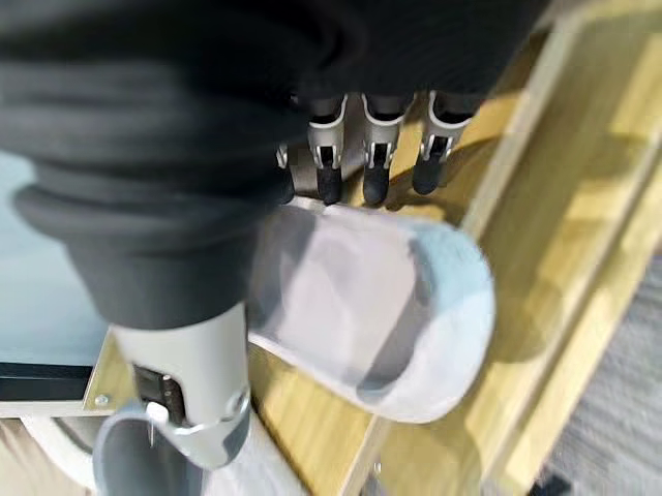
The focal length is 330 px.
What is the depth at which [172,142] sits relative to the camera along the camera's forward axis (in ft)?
0.152

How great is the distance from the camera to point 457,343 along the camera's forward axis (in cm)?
10.9

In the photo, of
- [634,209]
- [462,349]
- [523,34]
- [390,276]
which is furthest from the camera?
[634,209]

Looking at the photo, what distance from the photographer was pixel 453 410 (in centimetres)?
20.1

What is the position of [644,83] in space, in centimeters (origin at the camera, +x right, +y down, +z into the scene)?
(14.9, -8.1, 14.4)

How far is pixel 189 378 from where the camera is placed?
6.8 cm

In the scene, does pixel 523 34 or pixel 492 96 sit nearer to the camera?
pixel 523 34

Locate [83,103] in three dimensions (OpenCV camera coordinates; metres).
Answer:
(-0.029, -0.020, 0.041)

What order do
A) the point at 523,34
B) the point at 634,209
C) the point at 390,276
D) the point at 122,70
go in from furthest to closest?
the point at 634,209 → the point at 390,276 → the point at 523,34 → the point at 122,70

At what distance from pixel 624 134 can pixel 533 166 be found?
0.038m

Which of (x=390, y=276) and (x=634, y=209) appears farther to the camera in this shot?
(x=634, y=209)

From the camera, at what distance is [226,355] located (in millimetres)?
71

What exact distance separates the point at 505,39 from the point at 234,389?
93 mm

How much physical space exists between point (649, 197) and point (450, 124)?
0.401 feet

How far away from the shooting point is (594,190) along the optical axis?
0.159 metres

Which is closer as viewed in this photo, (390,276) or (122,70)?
(122,70)

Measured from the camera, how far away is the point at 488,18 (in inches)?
2.19

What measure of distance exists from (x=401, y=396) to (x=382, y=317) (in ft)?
0.104

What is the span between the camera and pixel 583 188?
16.1cm

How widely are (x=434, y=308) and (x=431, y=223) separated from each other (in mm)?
36

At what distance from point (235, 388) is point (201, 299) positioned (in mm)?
29

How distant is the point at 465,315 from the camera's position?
0.110 meters

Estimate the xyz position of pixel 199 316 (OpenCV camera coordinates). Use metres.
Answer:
(-0.022, 0.010, 0.062)
